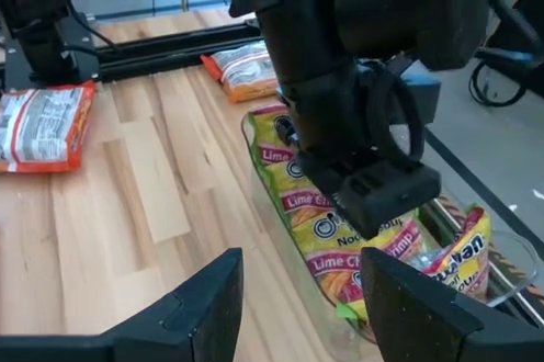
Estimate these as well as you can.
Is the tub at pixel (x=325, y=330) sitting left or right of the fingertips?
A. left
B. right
B.

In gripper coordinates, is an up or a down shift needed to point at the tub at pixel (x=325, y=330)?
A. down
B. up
A.

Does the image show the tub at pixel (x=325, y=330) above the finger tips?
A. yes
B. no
B.

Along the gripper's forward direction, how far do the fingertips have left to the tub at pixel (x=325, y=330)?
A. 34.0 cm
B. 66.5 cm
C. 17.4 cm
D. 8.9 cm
C.

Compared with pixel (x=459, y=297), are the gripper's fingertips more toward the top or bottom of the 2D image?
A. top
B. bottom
A.

